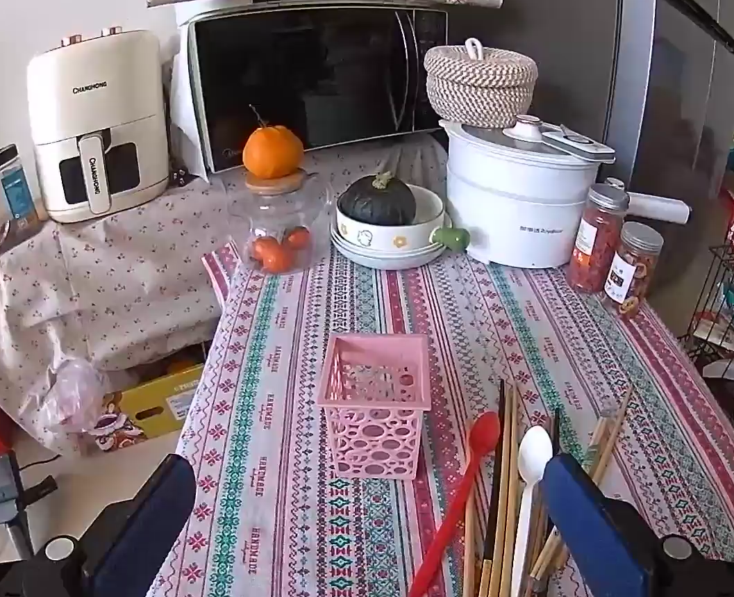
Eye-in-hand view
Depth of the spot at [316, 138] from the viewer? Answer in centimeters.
The camera is 67.6 centimeters from the spot at [316, 138].

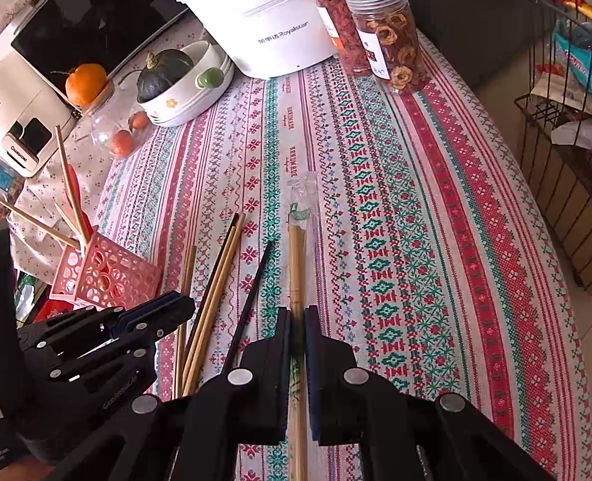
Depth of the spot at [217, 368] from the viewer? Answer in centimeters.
The camera is 24.5 centimeters from the spot at [217, 368].

